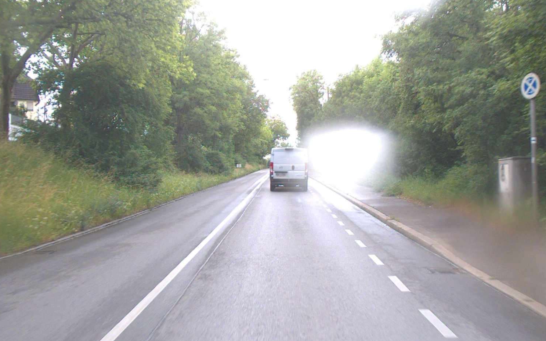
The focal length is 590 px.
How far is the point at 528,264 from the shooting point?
8.89m

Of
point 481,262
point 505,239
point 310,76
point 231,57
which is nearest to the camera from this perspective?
point 481,262

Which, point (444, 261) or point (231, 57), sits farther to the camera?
point (231, 57)

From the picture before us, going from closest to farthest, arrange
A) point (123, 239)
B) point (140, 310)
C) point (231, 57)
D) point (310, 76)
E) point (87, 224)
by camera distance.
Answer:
point (140, 310), point (123, 239), point (87, 224), point (231, 57), point (310, 76)

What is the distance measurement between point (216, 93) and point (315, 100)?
33.7 metres

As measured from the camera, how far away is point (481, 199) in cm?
1630

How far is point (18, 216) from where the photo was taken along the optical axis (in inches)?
531

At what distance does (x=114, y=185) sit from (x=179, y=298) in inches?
613

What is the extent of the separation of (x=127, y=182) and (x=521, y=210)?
15939mm

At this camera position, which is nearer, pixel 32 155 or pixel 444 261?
pixel 444 261

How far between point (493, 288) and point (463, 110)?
7.86 metres

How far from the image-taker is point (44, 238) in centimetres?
1254

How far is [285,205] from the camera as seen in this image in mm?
22219

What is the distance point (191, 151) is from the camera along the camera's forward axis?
1905 inches

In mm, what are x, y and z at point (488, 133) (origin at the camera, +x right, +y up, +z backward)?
(5479, 893, -14864)

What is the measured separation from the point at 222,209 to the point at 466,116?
30.6ft

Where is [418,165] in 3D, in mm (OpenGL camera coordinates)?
(6488, 213, -26123)

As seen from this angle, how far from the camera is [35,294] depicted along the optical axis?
7.62 metres

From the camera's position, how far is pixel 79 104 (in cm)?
2512

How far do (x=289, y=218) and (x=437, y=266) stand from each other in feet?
26.0

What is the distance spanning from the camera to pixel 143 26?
78.7ft

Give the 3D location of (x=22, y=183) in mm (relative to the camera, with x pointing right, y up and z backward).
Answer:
(-6926, -335, -16785)

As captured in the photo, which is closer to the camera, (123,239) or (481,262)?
(481,262)
